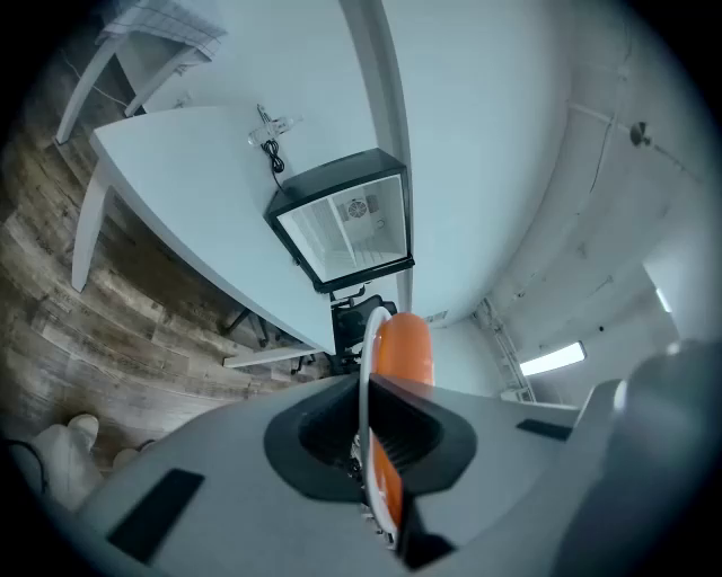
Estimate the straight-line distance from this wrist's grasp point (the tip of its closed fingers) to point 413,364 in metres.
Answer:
0.031

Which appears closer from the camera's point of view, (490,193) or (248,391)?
(248,391)

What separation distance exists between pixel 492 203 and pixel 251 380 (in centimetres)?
246.6

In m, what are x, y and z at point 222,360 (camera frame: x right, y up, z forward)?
(-0.874, -0.436, 0.851)

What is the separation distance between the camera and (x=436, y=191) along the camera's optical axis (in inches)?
43.54

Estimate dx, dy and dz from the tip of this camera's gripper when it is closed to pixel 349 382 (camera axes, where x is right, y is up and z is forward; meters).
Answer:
(-0.016, -0.002, -0.015)

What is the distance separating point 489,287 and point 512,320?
689mm

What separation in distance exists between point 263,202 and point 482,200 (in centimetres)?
162.1

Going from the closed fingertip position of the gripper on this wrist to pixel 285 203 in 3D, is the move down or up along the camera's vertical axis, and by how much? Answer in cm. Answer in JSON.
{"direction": "up", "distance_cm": 33.6}

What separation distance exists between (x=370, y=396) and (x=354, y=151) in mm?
1211

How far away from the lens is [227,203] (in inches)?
13.01

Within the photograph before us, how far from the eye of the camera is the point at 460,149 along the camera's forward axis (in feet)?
2.795

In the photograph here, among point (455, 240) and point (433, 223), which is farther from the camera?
point (455, 240)

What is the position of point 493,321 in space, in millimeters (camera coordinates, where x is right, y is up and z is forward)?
(2512, -594, 2765)

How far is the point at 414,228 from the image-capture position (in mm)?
1373

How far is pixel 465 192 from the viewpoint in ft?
3.708

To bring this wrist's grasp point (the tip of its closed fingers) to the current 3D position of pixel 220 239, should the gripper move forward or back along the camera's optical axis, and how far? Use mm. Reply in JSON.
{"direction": "forward", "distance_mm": 188}

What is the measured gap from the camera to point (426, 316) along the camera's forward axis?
9.716 ft

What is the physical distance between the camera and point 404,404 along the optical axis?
7.0cm

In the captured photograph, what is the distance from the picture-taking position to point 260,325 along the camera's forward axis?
51.06 inches

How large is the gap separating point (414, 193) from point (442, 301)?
1969mm

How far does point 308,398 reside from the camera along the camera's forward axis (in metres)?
0.071

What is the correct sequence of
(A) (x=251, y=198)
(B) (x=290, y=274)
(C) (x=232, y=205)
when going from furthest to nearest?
(B) (x=290, y=274) > (A) (x=251, y=198) > (C) (x=232, y=205)

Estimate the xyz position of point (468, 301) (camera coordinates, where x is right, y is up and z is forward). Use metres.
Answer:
(1.944, -0.196, 2.814)

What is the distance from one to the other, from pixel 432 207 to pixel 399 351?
4.643ft

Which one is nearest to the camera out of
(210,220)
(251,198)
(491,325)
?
(210,220)
